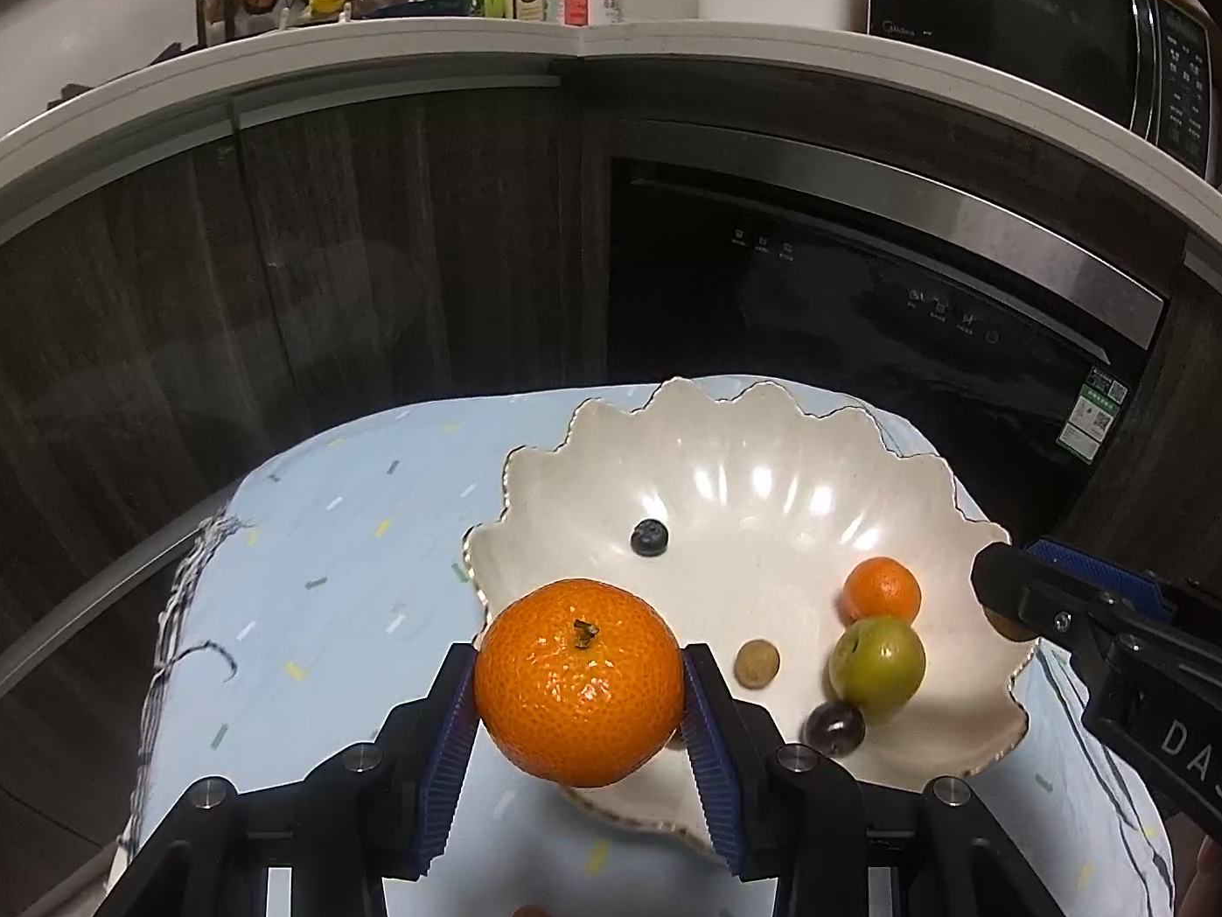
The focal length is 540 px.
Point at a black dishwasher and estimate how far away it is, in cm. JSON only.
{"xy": [727, 274], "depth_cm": 51.9}
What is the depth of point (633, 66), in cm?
42.5
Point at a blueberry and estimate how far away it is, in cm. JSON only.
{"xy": [834, 728], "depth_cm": 20.6}
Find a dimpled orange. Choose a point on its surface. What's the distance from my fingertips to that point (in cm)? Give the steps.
Where the fingertips would meet: pixel (576, 658), depth ≈ 13.1 cm
Dimpled orange: pixel (576, 676), depth ≈ 9.6 cm
Ahead = object depth − fingertip depth = 9.6 − 13.1 = -3.5 cm
Right of the fingertips ≈ 0.0 cm
Down from the fingertips ≈ -0.6 cm
Distance = √(ahead² + right² + down²) = √((-3.5)² + 0.0² + (-0.6)²) = 3.6 cm
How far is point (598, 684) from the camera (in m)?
0.096
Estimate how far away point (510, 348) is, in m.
0.637
